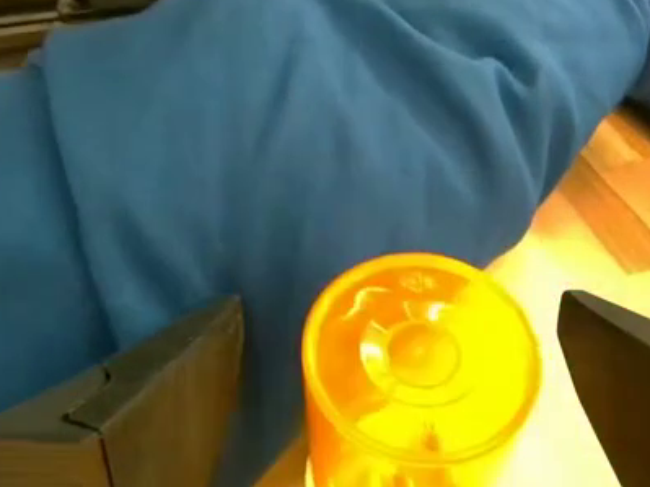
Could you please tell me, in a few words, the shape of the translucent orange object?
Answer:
Round and cylindrical
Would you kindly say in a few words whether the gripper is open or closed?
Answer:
It is open
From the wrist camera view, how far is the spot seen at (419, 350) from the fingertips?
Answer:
about 0.016m
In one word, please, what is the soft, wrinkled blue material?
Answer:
Fabric
